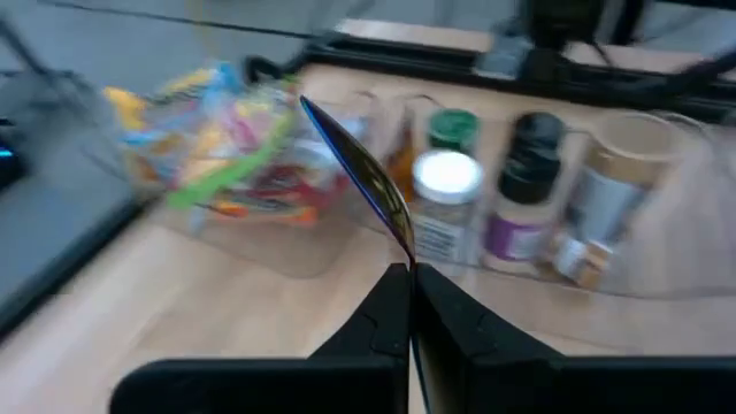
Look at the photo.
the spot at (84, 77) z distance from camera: 257 cm.
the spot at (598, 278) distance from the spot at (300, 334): 24 cm.
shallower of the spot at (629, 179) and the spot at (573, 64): The spot at (629, 179).
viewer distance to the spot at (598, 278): 29 cm.
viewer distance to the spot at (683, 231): 34 cm.
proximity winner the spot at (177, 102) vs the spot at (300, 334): The spot at (300, 334).
